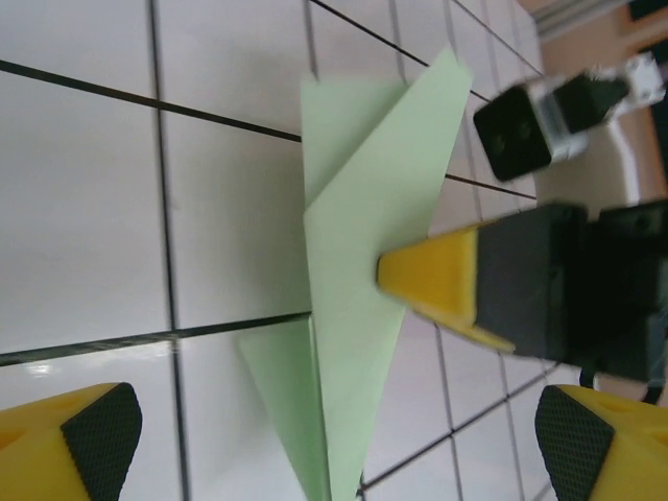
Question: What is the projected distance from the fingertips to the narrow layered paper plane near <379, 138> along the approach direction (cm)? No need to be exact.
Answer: about 10 cm

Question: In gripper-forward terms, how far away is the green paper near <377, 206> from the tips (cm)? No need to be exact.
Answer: about 9 cm

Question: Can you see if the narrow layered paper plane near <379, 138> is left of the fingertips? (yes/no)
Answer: no

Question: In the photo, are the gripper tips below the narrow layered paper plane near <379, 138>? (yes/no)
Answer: yes

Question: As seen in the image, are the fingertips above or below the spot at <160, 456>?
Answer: above

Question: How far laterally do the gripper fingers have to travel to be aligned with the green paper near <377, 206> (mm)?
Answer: right 16 mm

